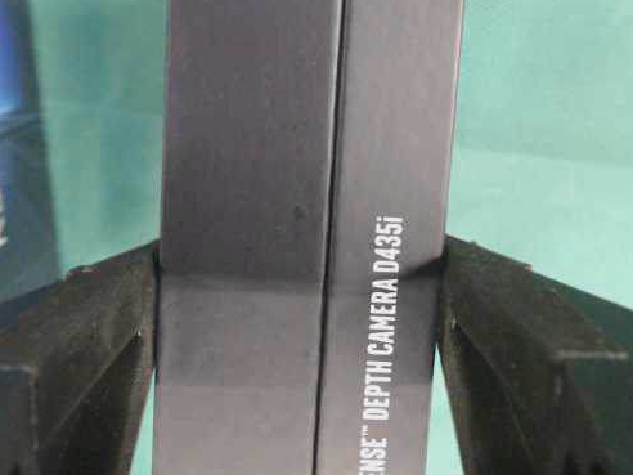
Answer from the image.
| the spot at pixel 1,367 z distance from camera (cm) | 9.1 |
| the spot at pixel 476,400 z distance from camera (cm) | 12.8 |
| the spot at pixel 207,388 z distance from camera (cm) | 14.5 |
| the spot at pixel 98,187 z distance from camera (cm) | 29.0 |
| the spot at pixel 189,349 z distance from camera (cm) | 14.3 |
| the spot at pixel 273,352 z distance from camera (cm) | 14.4 |
